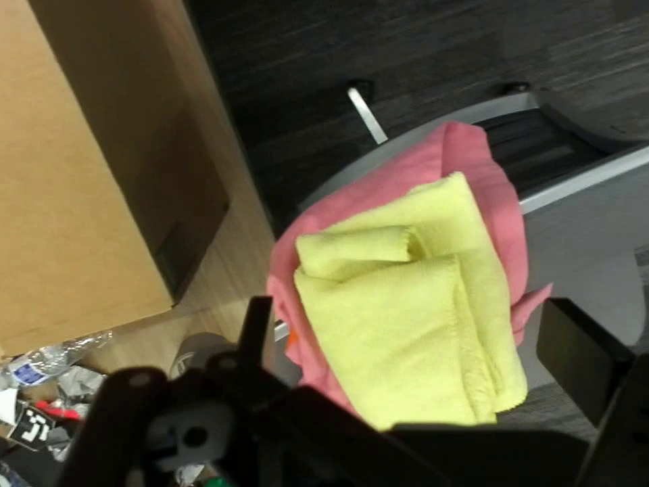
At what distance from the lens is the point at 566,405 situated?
1584 millimetres

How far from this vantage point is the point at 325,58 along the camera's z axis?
126.6 cm

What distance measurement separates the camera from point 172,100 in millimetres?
531

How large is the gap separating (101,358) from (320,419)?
0.736 m

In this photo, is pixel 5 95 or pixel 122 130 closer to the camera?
pixel 5 95

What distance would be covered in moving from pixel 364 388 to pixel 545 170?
1.600 feet

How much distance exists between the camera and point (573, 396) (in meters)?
0.141

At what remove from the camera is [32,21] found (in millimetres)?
316

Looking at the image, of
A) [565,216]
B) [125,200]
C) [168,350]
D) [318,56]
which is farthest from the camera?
[318,56]

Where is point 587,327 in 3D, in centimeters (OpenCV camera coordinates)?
(7.2, 2.3, 13.7)

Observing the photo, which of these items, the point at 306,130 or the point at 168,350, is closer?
the point at 168,350

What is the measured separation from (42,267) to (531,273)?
13.96 inches

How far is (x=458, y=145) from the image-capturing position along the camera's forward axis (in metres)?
0.350

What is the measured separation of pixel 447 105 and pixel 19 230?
3.751 feet

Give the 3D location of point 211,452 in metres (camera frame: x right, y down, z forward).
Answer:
(-0.026, 0.048, 0.113)

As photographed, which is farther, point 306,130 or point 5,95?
point 306,130

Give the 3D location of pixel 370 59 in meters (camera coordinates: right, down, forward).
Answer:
(0.115, -0.466, 1.265)

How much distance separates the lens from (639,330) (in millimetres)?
879

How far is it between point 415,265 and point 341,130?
114.8 centimetres

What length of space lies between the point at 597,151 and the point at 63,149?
59.3 cm

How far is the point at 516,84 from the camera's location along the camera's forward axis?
4.165ft

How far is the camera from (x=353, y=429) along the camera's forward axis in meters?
0.086

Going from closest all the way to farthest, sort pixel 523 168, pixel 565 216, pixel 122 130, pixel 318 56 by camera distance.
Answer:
1. pixel 565 216
2. pixel 122 130
3. pixel 523 168
4. pixel 318 56
